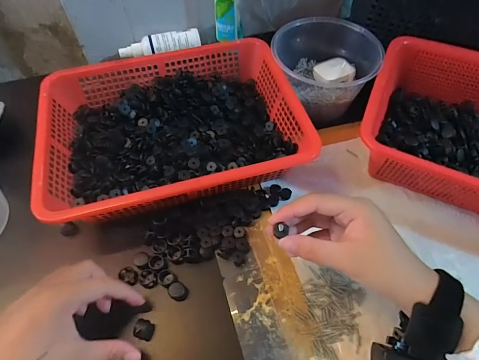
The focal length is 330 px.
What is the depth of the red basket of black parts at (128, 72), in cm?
41.5
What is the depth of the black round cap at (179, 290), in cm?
33.8
